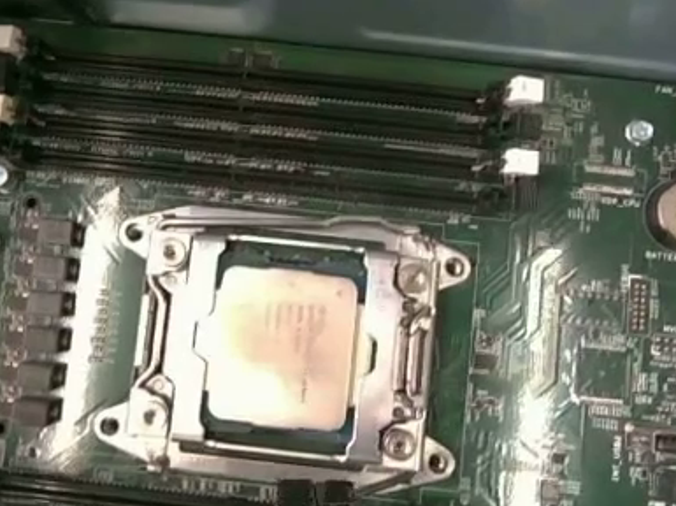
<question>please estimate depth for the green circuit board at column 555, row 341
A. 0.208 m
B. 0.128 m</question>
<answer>A</answer>
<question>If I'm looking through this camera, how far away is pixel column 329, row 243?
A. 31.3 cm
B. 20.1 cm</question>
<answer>B</answer>
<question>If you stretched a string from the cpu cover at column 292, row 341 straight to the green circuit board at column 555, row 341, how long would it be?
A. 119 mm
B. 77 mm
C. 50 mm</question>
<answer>B</answer>
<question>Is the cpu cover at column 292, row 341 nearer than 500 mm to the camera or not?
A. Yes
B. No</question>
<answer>A</answer>
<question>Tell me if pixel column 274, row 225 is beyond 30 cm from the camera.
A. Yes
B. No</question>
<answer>B</answer>
